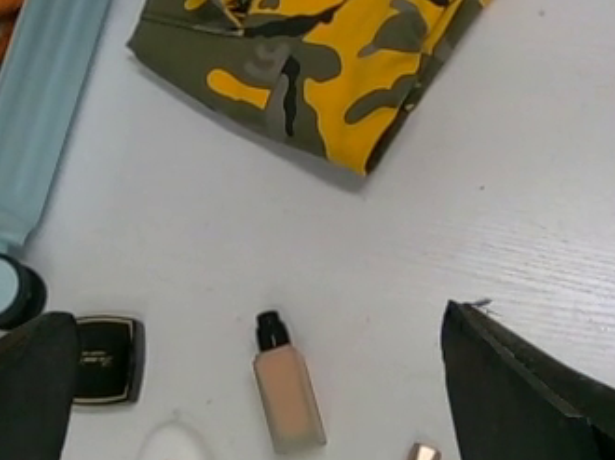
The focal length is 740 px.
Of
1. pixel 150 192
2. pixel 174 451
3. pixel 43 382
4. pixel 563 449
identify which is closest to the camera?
pixel 563 449

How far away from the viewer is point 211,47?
1.951ft

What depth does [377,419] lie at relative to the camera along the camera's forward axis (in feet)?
1.657

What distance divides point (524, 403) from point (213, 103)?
51.8 cm

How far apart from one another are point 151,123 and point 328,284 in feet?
0.692

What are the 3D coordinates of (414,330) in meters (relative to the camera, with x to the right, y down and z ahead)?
(0.075, 0.071, 0.520)

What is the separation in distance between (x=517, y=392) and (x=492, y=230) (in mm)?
440

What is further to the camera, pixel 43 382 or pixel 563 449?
pixel 43 382

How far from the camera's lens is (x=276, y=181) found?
0.579 meters

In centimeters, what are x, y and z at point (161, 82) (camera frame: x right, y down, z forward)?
(-12.7, -12.7, 63.2)

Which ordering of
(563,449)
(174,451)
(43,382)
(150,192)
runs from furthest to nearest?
1. (150,192)
2. (174,451)
3. (43,382)
4. (563,449)

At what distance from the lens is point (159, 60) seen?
61.4cm

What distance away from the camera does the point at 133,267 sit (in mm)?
580

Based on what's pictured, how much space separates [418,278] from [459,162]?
0.307ft

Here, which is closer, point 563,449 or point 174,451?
point 563,449

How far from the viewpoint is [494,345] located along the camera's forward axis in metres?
0.119

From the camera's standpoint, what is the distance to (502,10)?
0.587 m

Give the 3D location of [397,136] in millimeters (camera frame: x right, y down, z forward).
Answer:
(69, -72, 570)

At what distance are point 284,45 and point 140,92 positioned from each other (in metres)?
0.141

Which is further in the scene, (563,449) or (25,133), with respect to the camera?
(25,133)

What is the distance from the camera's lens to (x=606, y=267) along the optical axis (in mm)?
507

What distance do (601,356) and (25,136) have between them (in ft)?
1.454

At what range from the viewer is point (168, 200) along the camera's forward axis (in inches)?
23.37
